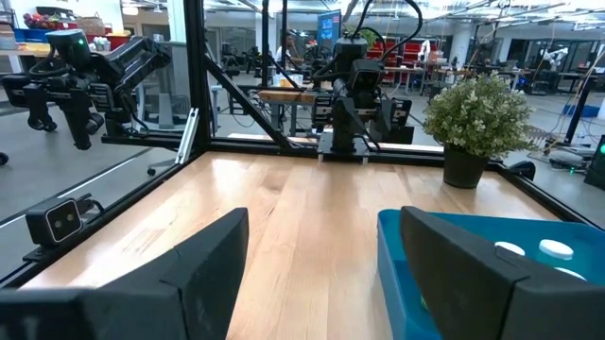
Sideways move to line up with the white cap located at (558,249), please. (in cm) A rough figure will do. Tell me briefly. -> Maybe 25 centimeters right.
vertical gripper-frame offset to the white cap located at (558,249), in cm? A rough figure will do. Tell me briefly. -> 13 centimeters down relative to the gripper axis.
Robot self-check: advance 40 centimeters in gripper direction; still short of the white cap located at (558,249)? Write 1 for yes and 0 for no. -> 0
